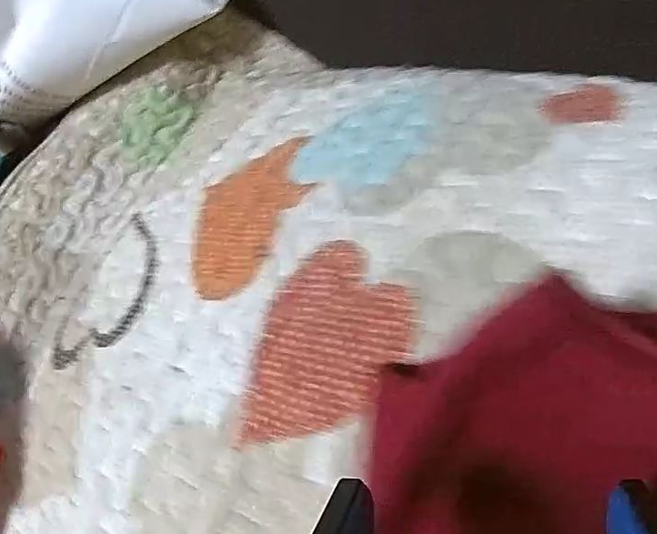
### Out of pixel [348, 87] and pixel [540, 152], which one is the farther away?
pixel [348, 87]

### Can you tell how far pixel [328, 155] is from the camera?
32 centimeters

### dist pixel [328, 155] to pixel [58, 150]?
30 centimeters

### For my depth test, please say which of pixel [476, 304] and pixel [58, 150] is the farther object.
pixel [58, 150]

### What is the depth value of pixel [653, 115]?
22 centimeters

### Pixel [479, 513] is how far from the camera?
14 centimeters

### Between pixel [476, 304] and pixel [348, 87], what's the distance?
22 centimeters

